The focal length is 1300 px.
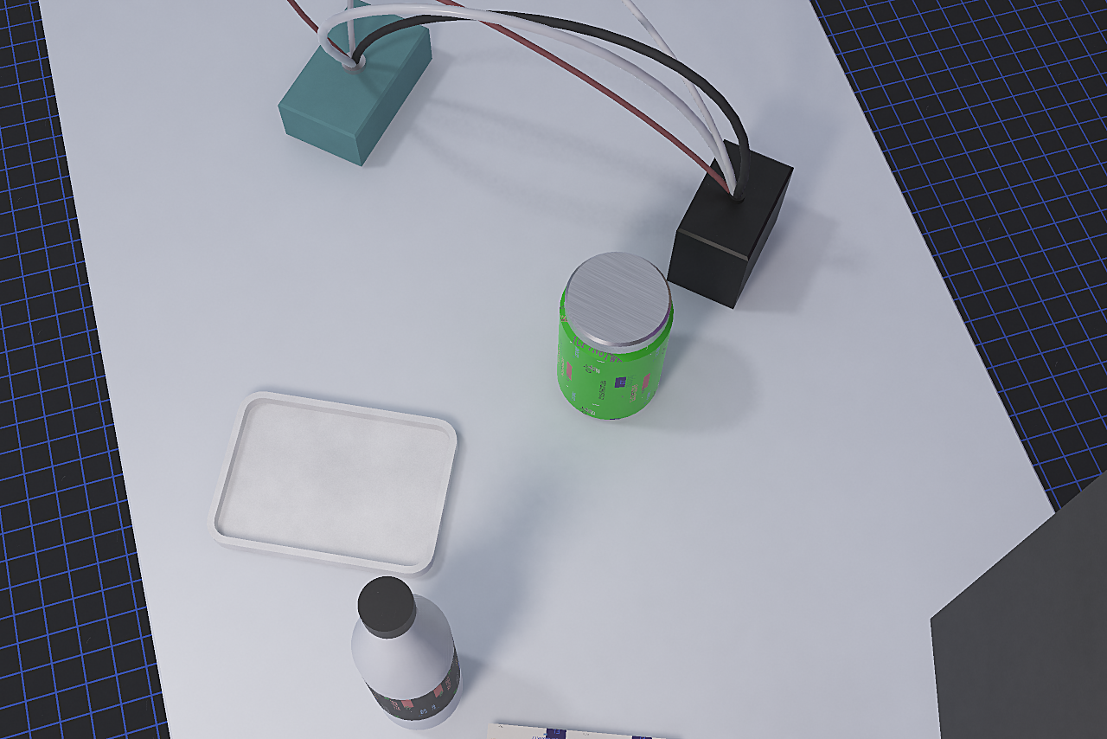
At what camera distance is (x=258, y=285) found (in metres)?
1.028

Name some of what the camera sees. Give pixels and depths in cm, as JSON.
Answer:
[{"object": "jar", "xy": [613, 335], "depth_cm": 87.1}]

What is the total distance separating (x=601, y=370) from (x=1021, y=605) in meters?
0.328

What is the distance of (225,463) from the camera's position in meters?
0.953

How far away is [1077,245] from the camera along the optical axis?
201.4cm

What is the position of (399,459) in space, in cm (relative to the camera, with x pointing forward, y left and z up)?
(96.7, 11.5, -6.7)

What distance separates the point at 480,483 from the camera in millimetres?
964

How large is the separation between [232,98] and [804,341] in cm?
51.9

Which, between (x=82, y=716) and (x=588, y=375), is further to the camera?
(x=82, y=716)

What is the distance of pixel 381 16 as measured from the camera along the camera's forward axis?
1.084 m

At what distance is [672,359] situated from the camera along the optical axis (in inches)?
39.66

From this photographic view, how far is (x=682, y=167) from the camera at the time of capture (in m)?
1.080

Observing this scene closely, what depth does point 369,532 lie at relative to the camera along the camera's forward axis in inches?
37.15

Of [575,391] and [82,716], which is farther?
[82,716]

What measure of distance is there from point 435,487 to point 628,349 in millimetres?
190

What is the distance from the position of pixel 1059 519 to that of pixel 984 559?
0.322 metres

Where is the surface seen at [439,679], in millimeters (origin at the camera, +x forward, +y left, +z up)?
(781, 68, -186)

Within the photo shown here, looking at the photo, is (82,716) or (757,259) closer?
(757,259)
